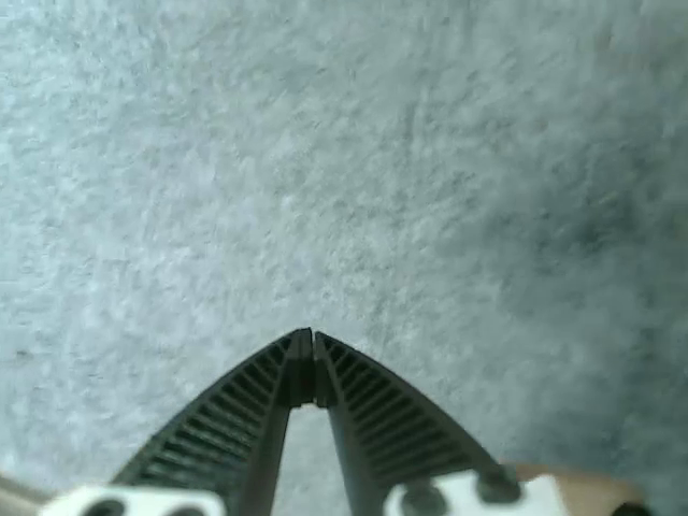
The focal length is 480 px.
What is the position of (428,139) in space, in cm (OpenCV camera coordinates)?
(4.2, -5.8, 23.6)

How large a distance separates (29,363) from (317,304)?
0.627ft

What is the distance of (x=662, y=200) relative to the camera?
20.9cm

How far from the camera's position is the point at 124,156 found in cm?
28.4

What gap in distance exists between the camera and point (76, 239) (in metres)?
0.293

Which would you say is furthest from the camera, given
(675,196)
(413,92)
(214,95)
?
(214,95)

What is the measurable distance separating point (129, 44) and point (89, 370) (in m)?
0.192

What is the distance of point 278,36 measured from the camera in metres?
0.258

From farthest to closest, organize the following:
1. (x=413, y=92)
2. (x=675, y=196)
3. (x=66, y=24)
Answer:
1. (x=66, y=24)
2. (x=413, y=92)
3. (x=675, y=196)

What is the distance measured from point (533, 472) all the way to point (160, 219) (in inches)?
9.07

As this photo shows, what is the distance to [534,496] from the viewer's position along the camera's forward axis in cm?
7.4

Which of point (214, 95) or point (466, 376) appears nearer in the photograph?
point (466, 376)

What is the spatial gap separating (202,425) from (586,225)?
189 mm

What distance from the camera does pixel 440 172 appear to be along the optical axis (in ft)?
0.768

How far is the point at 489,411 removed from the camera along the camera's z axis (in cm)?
22.4

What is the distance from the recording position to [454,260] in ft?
0.760

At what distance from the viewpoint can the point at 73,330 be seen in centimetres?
29.2

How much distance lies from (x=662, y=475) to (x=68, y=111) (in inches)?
14.36

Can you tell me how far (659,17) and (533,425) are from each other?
0.186 metres

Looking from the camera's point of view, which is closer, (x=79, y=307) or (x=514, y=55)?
(x=514, y=55)

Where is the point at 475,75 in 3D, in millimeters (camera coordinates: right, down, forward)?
(63, -87, 230)

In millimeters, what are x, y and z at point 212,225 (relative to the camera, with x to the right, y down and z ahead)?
(-71, -19, 268)

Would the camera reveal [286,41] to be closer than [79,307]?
Yes
